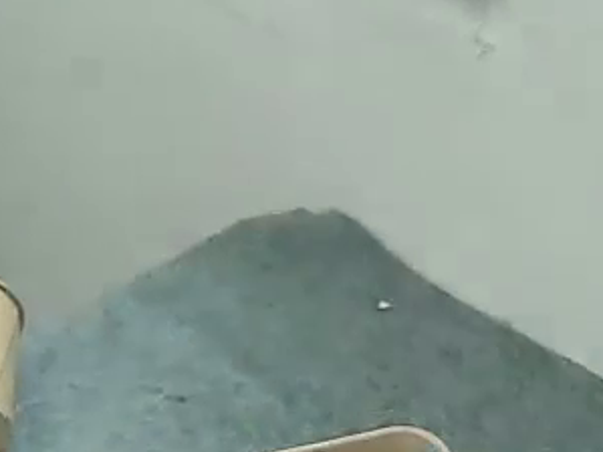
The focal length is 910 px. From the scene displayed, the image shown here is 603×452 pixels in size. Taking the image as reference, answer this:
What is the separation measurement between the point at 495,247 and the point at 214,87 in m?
0.292

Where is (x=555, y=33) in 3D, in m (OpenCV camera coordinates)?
(0.166, -0.126, 0.598)

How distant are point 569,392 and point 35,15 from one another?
0.641 metres

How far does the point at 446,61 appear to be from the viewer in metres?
0.662

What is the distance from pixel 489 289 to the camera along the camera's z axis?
70.5 centimetres

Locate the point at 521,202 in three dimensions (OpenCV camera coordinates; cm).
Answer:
(15.9, -1.7, 65.7)

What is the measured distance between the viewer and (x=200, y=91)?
0.838 m

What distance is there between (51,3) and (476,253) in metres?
0.487

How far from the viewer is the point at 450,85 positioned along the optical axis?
66.5cm

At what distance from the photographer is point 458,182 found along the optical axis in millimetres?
688

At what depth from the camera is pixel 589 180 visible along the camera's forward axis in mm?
613

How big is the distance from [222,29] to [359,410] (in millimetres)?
360

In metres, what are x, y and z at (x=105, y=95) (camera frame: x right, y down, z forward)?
(-0.186, -0.124, 0.929)

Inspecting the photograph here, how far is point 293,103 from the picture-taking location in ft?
2.529

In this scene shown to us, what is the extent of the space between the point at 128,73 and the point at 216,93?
11.2cm

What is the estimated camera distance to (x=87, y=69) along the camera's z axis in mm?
930

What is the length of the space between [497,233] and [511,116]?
9.1 centimetres

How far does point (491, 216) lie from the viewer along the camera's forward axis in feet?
2.229
